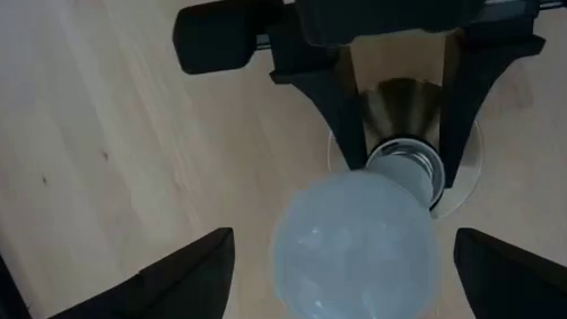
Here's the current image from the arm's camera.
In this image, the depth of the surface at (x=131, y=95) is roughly 28.6 centimetres.
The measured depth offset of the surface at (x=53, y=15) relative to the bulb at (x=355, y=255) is 18.3 centimetres.
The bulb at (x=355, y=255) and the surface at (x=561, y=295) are 5.6 centimetres apart.
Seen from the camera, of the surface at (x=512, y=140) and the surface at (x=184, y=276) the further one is the surface at (x=512, y=140).
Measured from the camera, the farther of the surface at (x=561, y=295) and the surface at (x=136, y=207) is the surface at (x=136, y=207).
